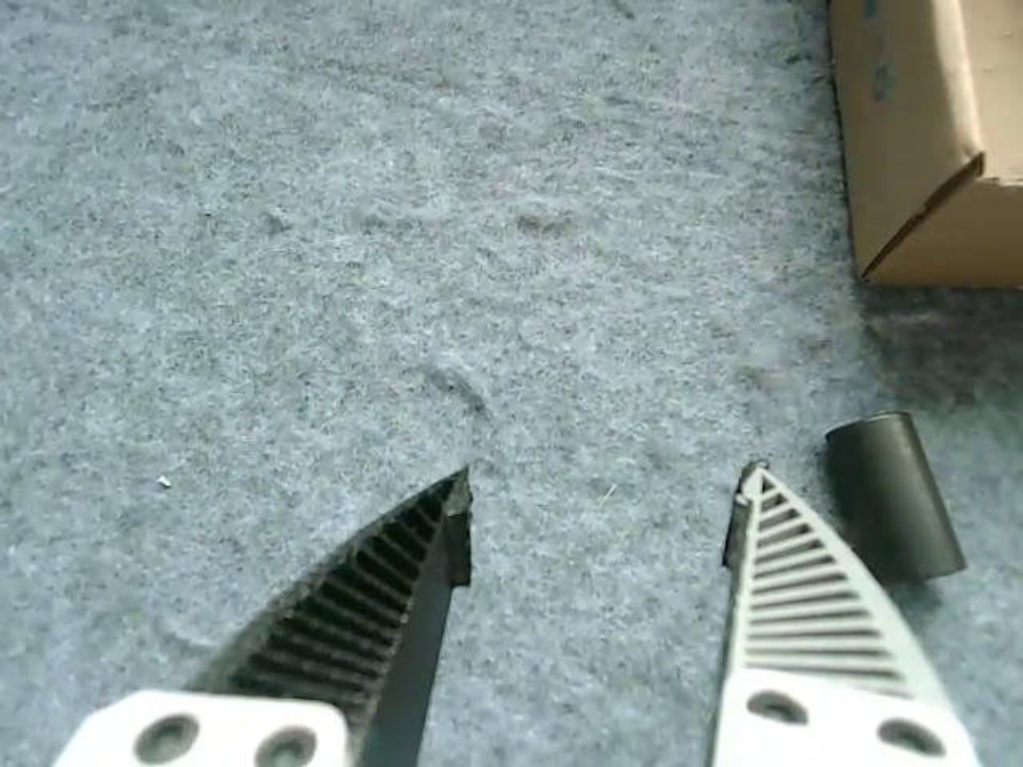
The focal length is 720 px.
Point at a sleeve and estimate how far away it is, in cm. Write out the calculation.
Pixel: (892, 496)
Edges: (858, 420), (919, 582)
Size in the image = √((919 − 858)² + (582 − 420)²) = 173 px
Physical size ≈ 3.4 cm
Depth = focal length × physical size / size in the image = 720 × 3.4 / 173 = 14.2 cm
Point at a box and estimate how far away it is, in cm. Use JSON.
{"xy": [926, 146], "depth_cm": 14.0}
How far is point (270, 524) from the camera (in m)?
0.170
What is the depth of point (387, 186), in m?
0.196
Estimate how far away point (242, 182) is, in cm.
19.9
